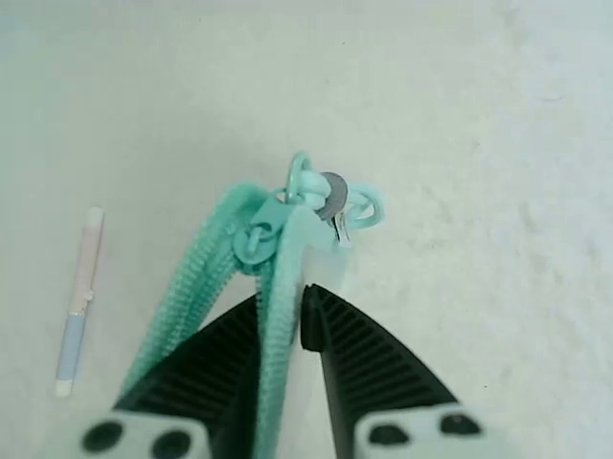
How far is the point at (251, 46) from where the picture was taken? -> 29.8 centimeters
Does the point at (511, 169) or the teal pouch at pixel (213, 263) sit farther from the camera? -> the point at (511, 169)
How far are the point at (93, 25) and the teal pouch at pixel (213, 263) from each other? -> 28.3 centimeters
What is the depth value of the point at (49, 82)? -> 32.4 centimeters
